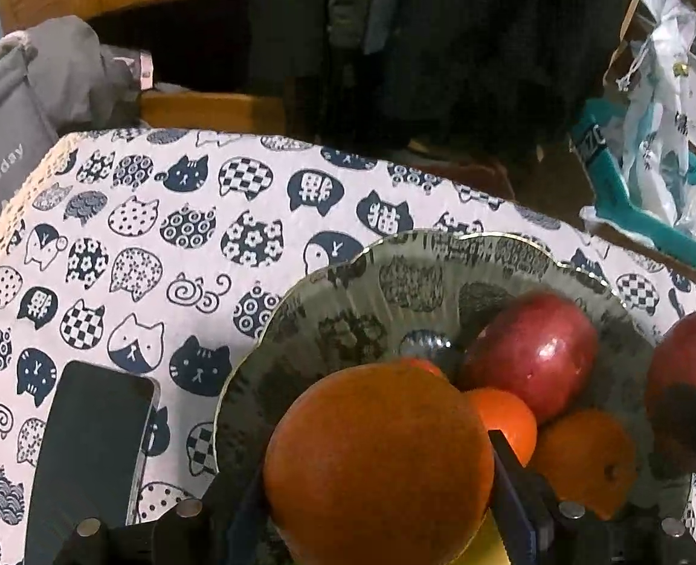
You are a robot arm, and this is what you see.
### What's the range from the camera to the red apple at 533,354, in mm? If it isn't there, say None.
roughly 145 millimetres

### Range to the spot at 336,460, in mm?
roughly 74 millimetres

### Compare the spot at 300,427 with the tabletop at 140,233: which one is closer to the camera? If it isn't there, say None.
the spot at 300,427

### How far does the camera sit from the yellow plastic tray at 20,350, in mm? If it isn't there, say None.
None

